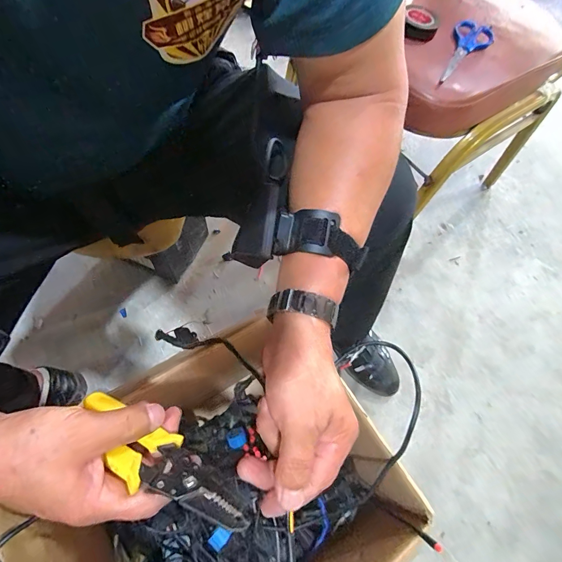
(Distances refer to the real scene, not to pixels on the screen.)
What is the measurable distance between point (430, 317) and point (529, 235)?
0.402m

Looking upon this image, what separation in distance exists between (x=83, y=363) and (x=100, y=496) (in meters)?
0.547

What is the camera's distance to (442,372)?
0.767 meters

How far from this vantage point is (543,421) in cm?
72.8

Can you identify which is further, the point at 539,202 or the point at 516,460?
the point at 539,202

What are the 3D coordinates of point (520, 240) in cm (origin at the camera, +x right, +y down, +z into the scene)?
(64.4, -10.9, 93.3)

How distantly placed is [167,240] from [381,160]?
39.2 cm

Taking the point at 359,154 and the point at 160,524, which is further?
the point at 160,524

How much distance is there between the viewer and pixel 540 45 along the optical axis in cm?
55.1

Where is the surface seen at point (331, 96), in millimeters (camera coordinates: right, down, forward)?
(40, -146, 273)

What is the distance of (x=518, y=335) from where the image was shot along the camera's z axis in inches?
32.12

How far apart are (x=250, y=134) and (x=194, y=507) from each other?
375 mm

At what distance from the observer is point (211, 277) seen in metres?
0.821

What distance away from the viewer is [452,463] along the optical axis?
2.252ft

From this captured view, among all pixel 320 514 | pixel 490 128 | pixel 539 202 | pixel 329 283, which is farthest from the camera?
pixel 539 202

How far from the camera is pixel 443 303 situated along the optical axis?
33.12 inches

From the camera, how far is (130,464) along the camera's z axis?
0.251 metres

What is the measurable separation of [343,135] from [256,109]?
0.164 meters

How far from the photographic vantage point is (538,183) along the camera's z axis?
104.5 cm

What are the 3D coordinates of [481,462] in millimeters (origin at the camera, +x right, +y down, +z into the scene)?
(400, 363, 693)

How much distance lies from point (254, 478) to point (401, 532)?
24.7 cm

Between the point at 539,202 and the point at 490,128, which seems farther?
the point at 539,202

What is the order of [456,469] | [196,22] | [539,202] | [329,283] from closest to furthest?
[196,22]
[329,283]
[456,469]
[539,202]
